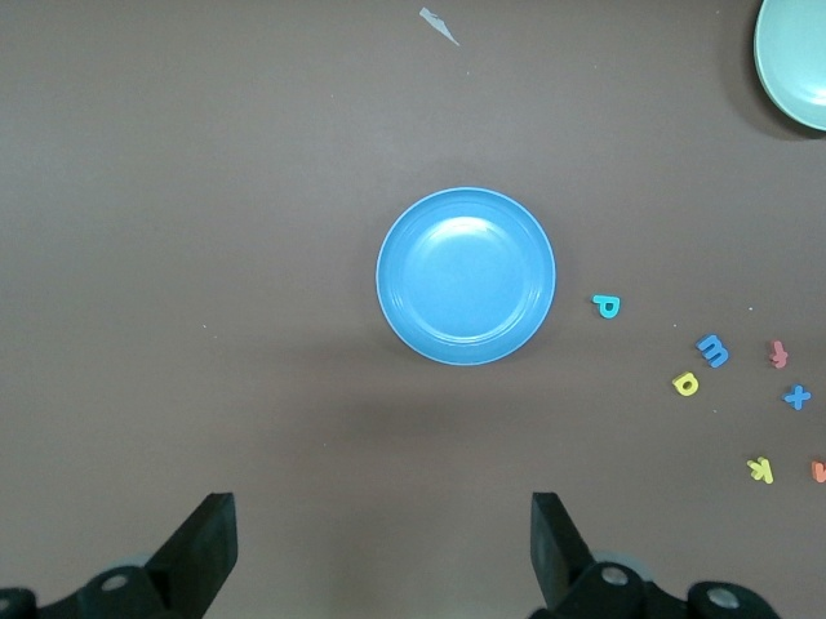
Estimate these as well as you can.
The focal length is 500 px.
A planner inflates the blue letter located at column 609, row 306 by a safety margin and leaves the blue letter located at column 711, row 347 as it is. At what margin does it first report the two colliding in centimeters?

10.3

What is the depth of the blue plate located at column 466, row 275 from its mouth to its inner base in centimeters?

2.0

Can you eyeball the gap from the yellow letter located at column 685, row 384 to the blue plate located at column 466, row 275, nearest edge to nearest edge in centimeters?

17.9

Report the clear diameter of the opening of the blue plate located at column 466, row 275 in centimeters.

18.4

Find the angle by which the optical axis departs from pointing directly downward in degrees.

9

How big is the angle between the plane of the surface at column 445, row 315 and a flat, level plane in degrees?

5

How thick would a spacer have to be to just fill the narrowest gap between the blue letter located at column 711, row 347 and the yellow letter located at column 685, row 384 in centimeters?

2.3

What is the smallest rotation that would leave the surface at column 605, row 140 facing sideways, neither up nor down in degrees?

90

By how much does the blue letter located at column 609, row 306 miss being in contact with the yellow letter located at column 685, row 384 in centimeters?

10.9

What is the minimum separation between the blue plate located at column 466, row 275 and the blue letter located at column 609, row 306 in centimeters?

5.2

